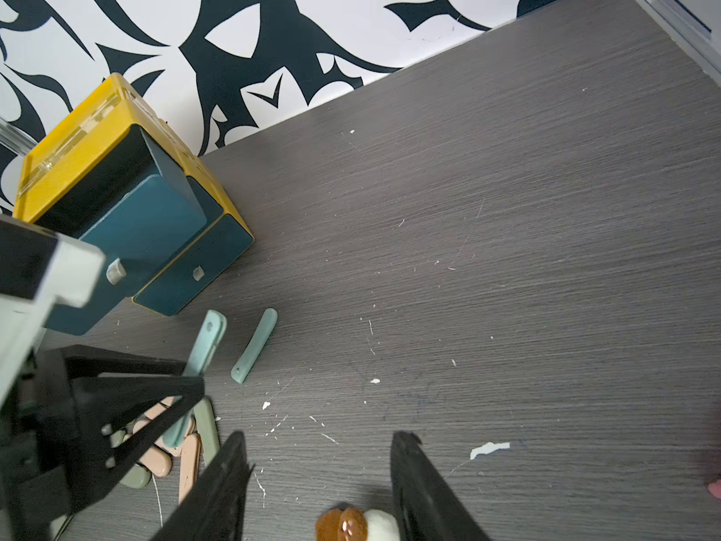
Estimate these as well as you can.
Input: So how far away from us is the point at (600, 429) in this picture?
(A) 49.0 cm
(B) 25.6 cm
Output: (B)
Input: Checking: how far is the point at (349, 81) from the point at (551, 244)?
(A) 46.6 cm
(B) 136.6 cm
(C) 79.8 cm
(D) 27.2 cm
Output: (A)
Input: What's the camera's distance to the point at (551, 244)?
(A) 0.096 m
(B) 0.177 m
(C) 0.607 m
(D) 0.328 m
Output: (D)
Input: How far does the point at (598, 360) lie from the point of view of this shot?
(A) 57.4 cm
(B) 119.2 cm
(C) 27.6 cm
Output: (C)
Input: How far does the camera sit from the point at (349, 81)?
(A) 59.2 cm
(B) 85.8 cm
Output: (A)
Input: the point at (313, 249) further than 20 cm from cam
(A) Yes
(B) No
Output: (A)
